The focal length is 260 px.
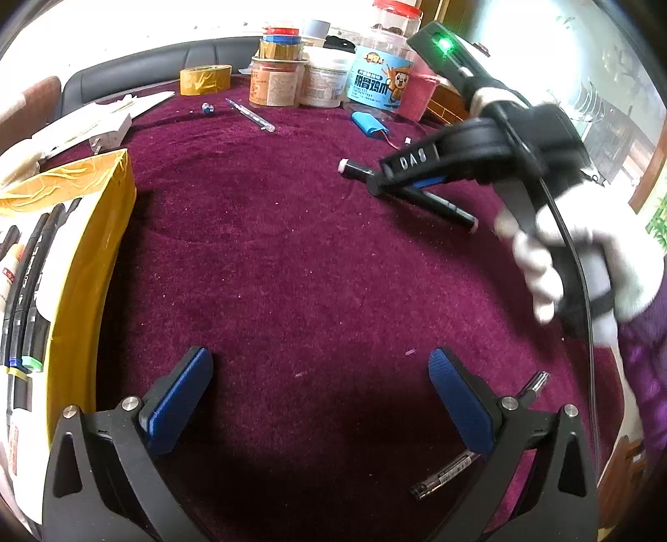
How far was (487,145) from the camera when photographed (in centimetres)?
9.4

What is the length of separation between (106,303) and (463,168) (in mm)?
213

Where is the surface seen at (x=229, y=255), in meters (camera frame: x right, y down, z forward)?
(-0.055, -0.011, 0.149)

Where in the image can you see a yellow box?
(88, 234)

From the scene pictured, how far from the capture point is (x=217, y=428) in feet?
0.300

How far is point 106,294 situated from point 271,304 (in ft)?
0.338

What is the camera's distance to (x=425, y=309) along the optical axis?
0.154 meters

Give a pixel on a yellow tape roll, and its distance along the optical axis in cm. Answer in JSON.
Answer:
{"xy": [205, 79], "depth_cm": 33.5}

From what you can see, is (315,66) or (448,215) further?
(315,66)

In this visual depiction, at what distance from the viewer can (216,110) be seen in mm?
296

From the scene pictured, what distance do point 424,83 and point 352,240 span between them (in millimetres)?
399

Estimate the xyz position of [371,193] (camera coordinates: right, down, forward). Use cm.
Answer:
(4.5, -7.1, 21.7)

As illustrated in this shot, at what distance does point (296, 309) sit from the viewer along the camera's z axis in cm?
13.7

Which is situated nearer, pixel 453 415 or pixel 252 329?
pixel 453 415

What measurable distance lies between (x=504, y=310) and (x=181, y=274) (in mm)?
235

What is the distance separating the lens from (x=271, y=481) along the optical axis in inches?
3.21

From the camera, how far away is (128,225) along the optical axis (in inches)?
5.79

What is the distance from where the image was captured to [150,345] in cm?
10.5

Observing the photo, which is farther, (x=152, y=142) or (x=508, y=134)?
(x=152, y=142)
